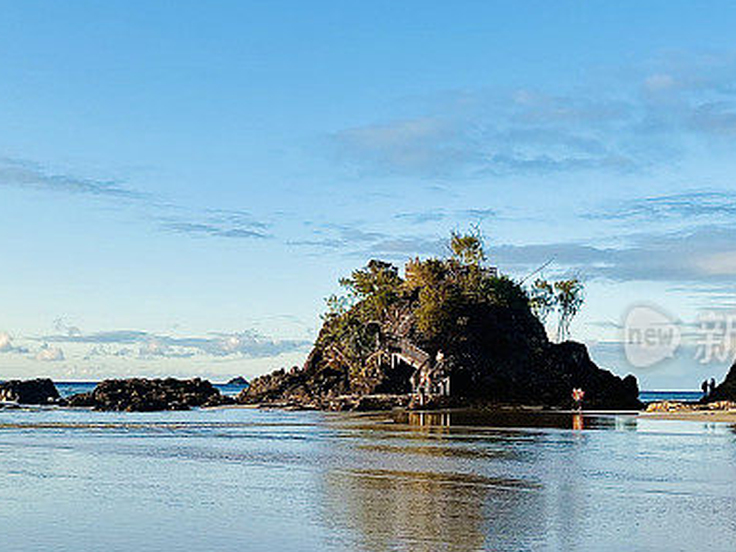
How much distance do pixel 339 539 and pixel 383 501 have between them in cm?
456

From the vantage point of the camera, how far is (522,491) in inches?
779

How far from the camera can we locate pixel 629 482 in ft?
73.3

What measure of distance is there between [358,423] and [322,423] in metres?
2.19

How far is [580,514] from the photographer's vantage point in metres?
16.4

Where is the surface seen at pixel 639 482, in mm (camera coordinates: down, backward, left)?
(4674, -22367, -6032)

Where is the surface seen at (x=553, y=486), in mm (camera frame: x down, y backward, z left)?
(4521, -21105, -3911)

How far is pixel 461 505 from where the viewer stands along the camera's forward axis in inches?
681

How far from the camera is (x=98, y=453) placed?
29.5m

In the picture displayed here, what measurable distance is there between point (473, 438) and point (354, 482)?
18.4 m

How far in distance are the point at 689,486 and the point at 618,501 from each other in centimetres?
372

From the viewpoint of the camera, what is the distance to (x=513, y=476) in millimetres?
23070

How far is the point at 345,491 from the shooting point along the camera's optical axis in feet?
63.7

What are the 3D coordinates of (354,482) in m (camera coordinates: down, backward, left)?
(4.54, -21.26, 0.32)

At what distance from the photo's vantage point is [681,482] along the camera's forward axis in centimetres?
2239

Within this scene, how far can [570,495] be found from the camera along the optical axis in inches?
760
